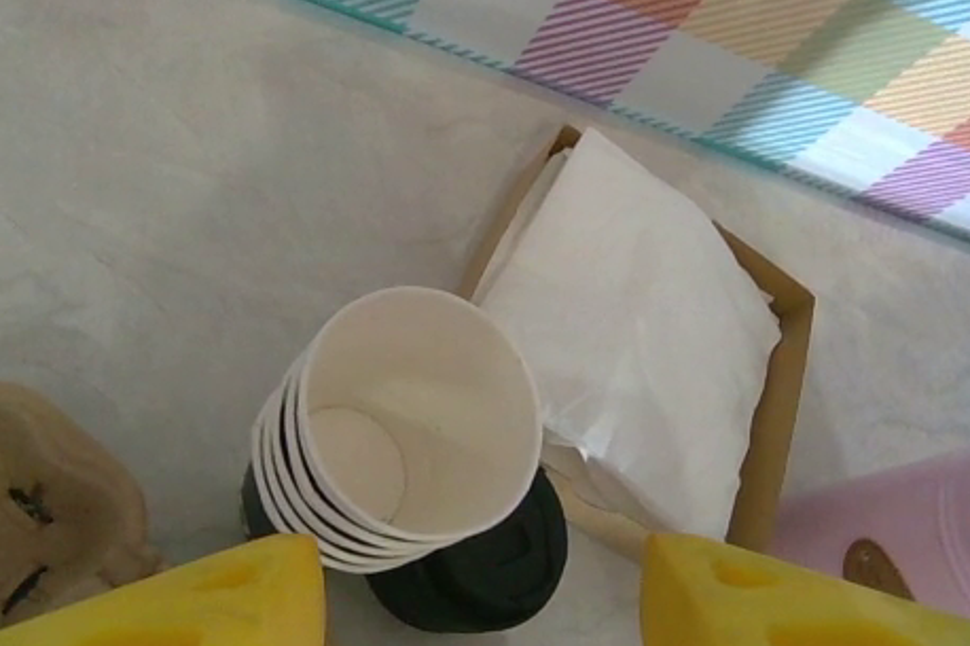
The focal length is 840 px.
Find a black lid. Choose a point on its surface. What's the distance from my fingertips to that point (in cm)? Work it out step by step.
Where the fingertips would meet: at (482, 580), depth ≈ 9.3 cm
Black lid: at (490, 581), depth ≈ 37.6 cm
Forward = object depth - fingertip depth = 37.6 - 9.3 = 28.3 cm
Right of the fingertips ≈ 0.6 cm
Down from the fingertips ≈ 10.8 cm
Distance = √(forward² + right² + down²) = √(28.3² + 0.6² + 10.8²) = 30.3 cm
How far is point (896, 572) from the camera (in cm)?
43.3
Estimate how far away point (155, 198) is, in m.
0.462
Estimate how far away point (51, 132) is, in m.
0.452
